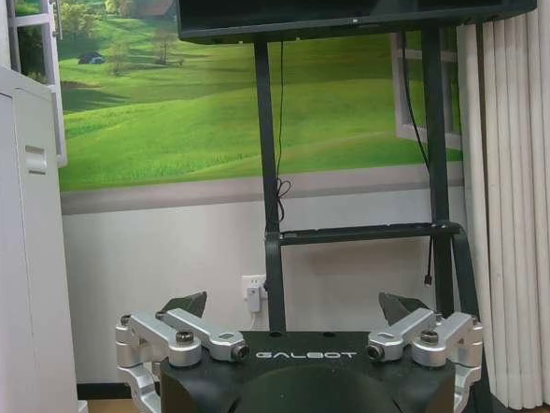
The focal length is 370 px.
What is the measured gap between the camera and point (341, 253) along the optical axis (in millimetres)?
1249

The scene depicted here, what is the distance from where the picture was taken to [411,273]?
1234 millimetres

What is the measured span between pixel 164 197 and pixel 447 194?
93.0 cm

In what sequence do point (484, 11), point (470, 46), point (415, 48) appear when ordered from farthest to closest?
point (415, 48) > point (470, 46) > point (484, 11)

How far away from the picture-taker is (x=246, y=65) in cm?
126.0

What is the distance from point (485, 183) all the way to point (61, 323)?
1.301 metres

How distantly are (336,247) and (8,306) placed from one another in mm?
924

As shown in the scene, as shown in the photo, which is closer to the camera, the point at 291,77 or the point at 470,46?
the point at 470,46

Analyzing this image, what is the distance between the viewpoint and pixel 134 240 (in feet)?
4.275

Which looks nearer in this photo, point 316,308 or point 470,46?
point 470,46

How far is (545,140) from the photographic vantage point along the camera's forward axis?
105.4 cm

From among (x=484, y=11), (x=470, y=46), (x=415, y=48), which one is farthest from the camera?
(x=415, y=48)

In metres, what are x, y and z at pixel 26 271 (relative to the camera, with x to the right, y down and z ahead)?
(-0.621, 0.163, 0.906)

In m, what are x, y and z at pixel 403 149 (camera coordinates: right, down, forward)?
(0.431, -0.189, 1.229)

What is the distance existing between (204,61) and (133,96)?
279 mm

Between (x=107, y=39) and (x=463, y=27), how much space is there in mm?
1168

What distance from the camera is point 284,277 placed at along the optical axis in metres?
1.264

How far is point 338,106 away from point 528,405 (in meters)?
1.076

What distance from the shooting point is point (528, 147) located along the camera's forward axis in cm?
106.3

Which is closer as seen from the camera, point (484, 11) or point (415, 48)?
point (484, 11)

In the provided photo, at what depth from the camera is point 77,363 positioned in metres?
1.327

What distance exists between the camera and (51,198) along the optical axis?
3.378 feet

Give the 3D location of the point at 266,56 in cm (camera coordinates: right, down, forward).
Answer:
(-2.6, -45.2, 111.5)
